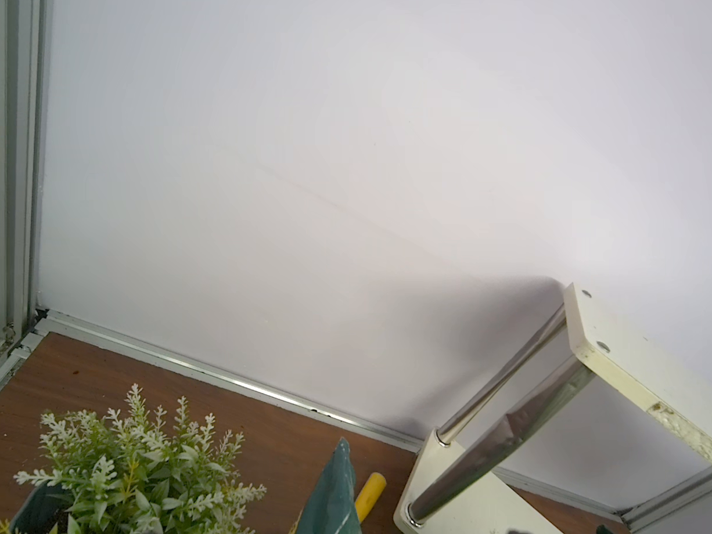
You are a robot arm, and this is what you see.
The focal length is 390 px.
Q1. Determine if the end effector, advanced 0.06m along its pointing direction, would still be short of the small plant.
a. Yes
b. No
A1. a

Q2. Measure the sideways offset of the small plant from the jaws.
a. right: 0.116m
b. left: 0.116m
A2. b

